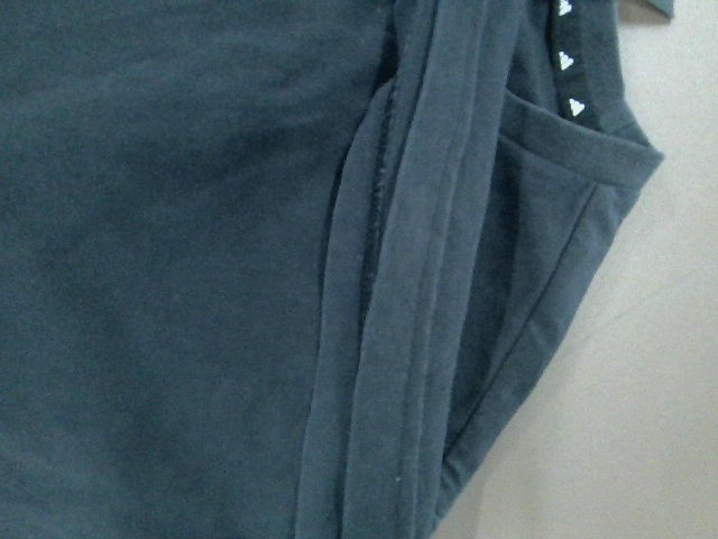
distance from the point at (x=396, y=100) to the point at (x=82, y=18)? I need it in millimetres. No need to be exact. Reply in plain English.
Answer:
It comes to 108mm.
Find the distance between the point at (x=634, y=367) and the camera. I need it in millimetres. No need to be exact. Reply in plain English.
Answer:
Estimated at 187mm.
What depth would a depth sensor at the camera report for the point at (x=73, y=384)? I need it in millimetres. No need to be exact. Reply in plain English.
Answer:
Looks like 159mm.
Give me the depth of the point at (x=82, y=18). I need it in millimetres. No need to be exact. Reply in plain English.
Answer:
Its depth is about 172mm.
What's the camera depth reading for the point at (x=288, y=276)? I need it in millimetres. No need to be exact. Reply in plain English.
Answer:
Depth: 174mm.
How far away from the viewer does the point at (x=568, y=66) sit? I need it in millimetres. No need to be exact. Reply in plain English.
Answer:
Roughly 189mm.
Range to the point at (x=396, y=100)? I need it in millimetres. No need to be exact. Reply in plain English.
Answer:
Approximately 176mm.
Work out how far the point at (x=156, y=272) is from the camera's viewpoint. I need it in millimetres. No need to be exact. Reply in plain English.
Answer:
166mm, roughly.
